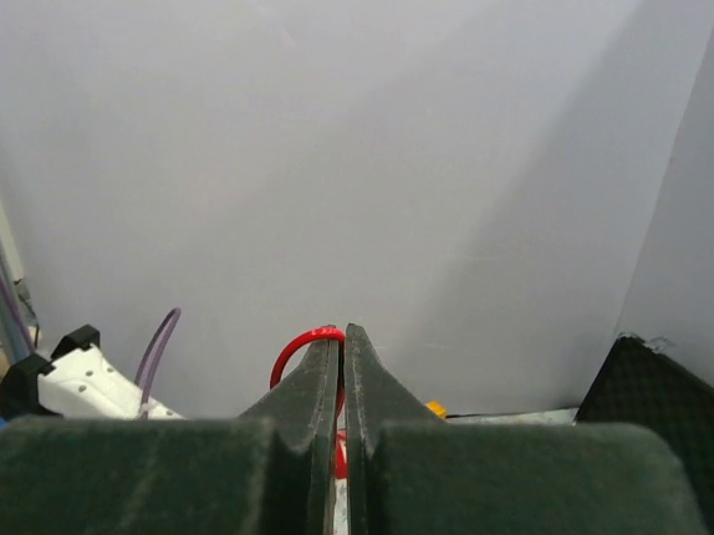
Please report the distance between the lens and point (500,120). Use millimeters. Tell me briefly. Looks like 747 millimeters.
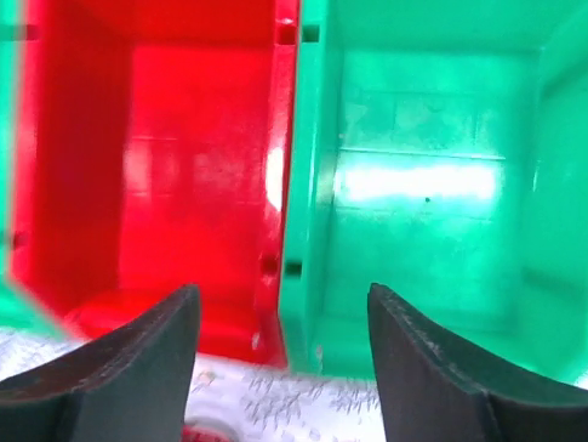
Please report the distance between the lens and point (370,101). Use millimeters. Tell me briefly. Looks like 254 millimeters.
